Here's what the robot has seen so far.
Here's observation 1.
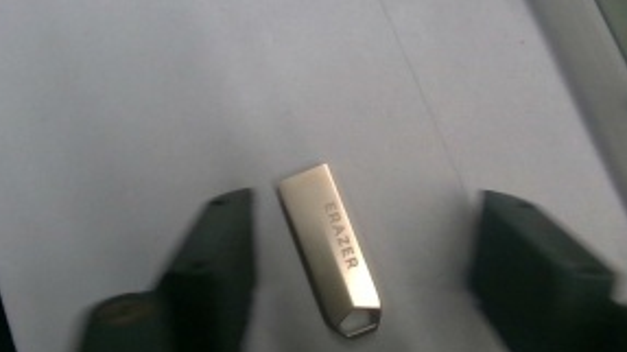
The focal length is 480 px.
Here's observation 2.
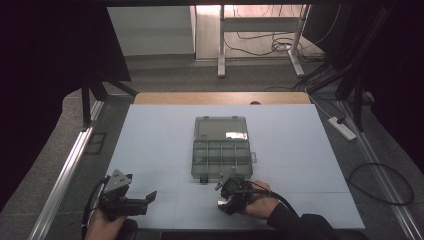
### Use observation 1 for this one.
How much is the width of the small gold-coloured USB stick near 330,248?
1.3 centimeters

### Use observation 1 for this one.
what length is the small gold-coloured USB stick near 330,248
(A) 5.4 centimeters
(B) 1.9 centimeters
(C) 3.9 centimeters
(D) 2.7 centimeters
(C) 3.9 centimeters

